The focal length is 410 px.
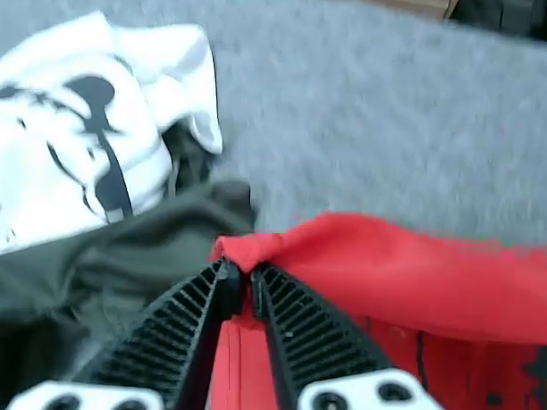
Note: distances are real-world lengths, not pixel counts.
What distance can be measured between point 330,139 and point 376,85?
0.168 ft

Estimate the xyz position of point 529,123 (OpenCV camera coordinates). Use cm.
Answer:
(15.9, -5.1, 25.8)

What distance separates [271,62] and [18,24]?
7.94 inches

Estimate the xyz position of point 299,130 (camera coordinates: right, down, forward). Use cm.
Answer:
(1.7, -4.8, 26.4)

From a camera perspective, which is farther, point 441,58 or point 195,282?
point 441,58

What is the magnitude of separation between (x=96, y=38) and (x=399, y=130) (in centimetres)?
21.5

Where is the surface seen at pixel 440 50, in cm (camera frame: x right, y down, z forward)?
(11.3, -10.5, 27.9)

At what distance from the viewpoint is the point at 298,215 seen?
0.804 ft

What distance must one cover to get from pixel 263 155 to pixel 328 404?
0.199 m

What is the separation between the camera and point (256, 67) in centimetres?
28.2

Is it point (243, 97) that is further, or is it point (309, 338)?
point (243, 97)

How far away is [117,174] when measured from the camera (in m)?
0.225

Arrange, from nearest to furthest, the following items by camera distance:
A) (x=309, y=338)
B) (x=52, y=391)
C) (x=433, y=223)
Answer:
(x=52, y=391)
(x=309, y=338)
(x=433, y=223)

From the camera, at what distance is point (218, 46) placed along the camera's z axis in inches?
11.38

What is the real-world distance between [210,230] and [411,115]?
0.149 meters

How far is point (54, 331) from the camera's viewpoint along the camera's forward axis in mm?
210

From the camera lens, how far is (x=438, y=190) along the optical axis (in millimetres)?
247

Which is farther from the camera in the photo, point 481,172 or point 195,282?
point 481,172

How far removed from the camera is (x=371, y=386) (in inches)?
2.89

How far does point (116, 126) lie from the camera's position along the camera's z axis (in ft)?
0.770

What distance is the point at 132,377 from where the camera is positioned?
7.9 centimetres

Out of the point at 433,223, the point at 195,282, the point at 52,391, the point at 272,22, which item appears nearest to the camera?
the point at 52,391
